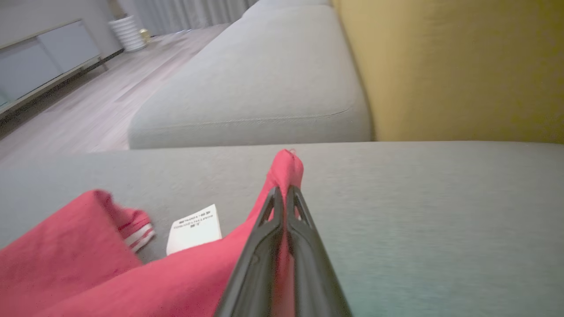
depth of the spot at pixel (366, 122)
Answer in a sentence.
Along the camera's viewing axis, the spot at pixel (366, 122) is 44.0 cm out.
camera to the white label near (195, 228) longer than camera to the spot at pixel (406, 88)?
No.
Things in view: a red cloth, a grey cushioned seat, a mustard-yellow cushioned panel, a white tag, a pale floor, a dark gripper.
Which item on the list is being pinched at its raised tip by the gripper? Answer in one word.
Cloth
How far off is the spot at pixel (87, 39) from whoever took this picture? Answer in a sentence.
Judging by eye, the spot at pixel (87, 39) is 202.0 cm from the camera.
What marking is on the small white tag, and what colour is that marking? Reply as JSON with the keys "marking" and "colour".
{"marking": "printed text", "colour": "black"}
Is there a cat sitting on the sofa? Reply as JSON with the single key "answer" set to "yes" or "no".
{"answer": "no"}
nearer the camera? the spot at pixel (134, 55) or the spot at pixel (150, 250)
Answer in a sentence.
Between the spot at pixel (134, 55) and the spot at pixel (150, 250), the one more in the foreground is the spot at pixel (150, 250).
